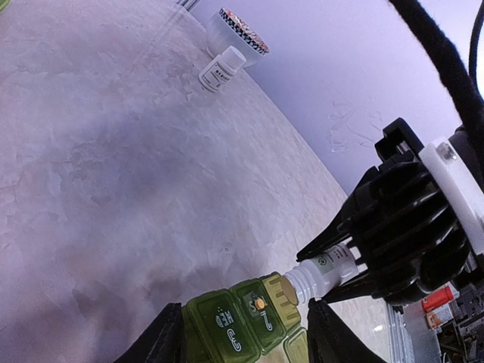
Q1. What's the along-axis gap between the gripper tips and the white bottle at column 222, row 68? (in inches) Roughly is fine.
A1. 11 inches

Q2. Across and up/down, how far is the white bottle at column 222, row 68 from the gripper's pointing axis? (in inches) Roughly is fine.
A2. left 1 inch / up 3 inches

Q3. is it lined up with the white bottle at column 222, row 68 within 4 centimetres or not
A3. no

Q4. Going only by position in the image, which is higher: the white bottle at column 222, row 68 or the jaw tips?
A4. the white bottle at column 222, row 68

